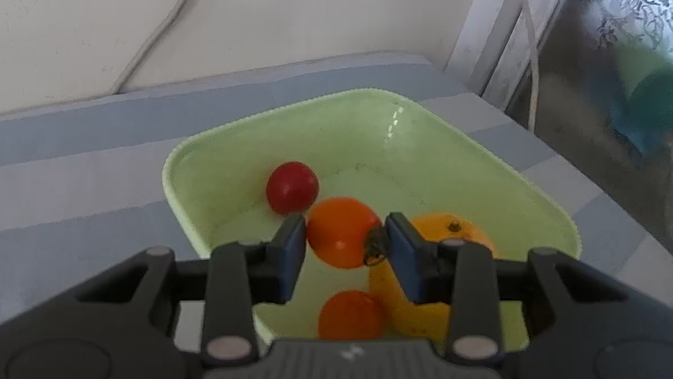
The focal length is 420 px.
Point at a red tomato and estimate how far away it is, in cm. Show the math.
Location: (291, 186)
Endpoints: (265, 193), (318, 182)
Span in the image = sqrt((318 - 265)^2 + (193 - 182)^2) = 54 px
True span: about 3.0 cm
Depth = focal length * true span / span in the image = 420 * 3.0 / 54 = 23.3 cm
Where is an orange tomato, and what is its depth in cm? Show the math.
Location: (342, 230)
Endpoints: (326, 263), (352, 198)
Span in the image = sqrt((352 - 326)^2 + (263 - 198)^2) = 70 px
True span: about 2.5 cm
Depth = focal length * true span / span in the image = 420 * 2.5 / 70 = 15.0 cm
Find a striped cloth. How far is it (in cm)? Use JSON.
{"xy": [32, 189], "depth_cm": 19.6}
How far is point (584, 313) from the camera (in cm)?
6.5
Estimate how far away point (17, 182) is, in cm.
19.6
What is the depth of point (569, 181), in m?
0.338
